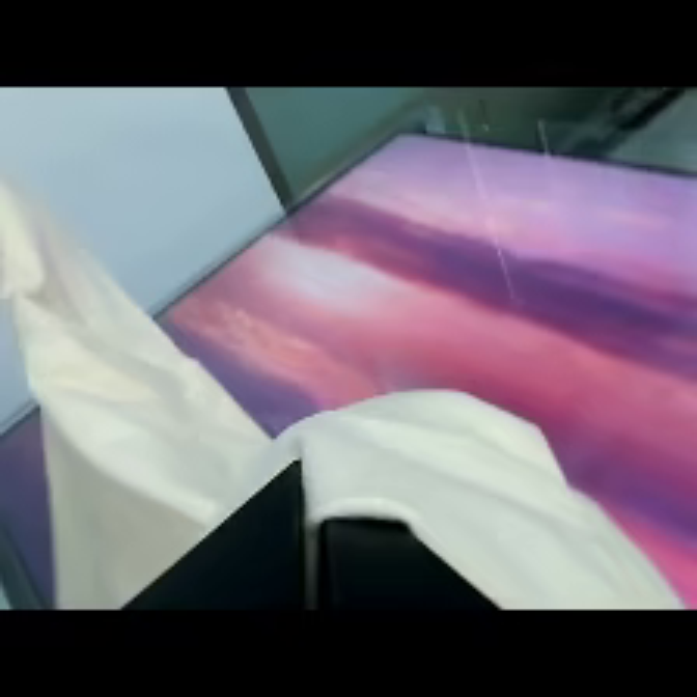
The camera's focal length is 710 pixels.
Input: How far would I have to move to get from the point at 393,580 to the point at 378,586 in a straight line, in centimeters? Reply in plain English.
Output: Estimated: 0.3 cm.
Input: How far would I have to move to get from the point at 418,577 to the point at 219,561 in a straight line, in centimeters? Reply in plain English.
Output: Estimated: 3.2 cm.
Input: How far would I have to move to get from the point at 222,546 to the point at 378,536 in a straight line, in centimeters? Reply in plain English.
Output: Estimated: 2.7 cm.
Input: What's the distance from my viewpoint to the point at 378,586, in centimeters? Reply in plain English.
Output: It's roughly 10.7 cm from the lens.
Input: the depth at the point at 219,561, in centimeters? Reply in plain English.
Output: 11.4 cm, roughly.
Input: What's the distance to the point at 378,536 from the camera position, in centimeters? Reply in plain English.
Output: That's 12.5 cm.
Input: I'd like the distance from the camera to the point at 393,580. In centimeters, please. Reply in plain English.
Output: Close to 10.9 cm.
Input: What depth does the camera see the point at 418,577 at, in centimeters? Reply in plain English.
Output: That's 11.0 cm.
